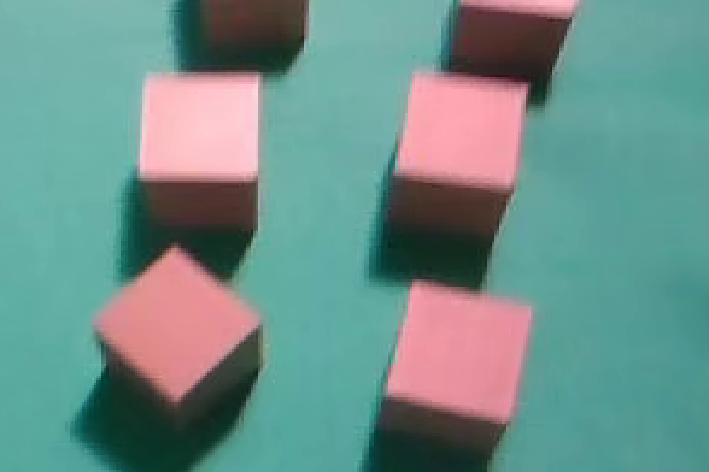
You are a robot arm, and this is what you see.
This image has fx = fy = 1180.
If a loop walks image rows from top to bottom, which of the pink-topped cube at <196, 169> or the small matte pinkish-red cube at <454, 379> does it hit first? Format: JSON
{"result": "the pink-topped cube"}

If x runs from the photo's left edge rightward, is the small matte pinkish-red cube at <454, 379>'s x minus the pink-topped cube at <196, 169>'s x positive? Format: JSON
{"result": "yes"}

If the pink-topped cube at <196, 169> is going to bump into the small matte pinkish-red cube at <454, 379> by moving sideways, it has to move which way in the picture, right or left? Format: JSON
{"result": "right"}

